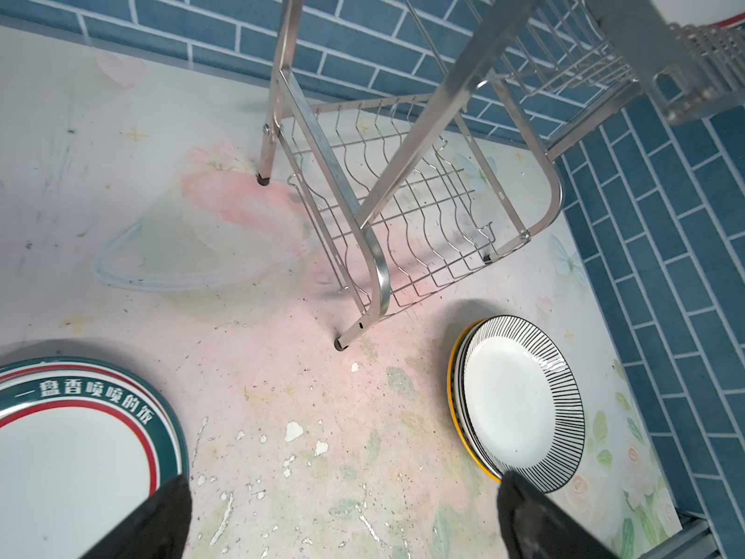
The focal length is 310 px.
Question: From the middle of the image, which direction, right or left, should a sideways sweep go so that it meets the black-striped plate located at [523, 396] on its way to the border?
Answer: Right.

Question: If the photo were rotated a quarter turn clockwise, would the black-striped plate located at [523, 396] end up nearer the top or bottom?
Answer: Bottom.

